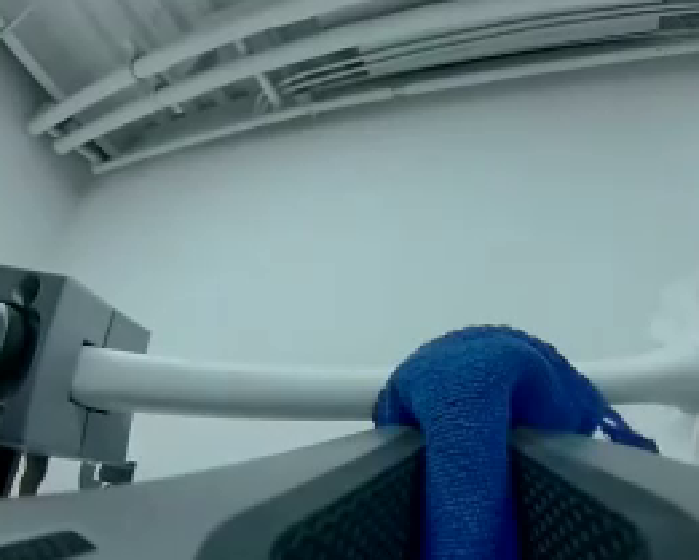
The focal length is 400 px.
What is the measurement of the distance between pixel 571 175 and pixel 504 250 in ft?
1.148

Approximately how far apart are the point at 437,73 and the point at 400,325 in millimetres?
1068

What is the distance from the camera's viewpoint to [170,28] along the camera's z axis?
72.73 inches

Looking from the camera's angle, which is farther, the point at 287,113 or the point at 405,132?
the point at 287,113

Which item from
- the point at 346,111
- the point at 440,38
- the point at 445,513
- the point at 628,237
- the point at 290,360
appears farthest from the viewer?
the point at 346,111

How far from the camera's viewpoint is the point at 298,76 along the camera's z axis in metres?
1.691

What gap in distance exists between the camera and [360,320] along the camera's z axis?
3.928 ft

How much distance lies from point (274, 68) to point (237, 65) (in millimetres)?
170

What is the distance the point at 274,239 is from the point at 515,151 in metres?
0.913

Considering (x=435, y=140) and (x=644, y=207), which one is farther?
(x=435, y=140)

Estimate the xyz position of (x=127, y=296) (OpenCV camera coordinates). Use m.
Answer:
(-0.944, 0.081, 1.733)

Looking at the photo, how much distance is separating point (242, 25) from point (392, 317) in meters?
1.236

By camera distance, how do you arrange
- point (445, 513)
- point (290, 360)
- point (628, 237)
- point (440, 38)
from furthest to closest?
1. point (440, 38)
2. point (290, 360)
3. point (628, 237)
4. point (445, 513)

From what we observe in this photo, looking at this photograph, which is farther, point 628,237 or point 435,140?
point 435,140

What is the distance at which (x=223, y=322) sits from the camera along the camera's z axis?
1421 millimetres

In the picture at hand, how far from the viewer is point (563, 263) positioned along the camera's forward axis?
0.994 metres

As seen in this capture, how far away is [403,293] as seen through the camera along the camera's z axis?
1.177 metres

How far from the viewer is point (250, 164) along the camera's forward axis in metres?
1.812

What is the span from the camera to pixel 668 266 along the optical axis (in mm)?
851

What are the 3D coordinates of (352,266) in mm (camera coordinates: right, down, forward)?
(7, -42, 1302)

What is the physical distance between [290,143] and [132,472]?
54.47 inches

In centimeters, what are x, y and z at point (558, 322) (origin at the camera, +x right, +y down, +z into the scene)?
(52.1, 12.1, 93.5)

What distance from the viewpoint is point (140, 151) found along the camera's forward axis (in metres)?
2.206
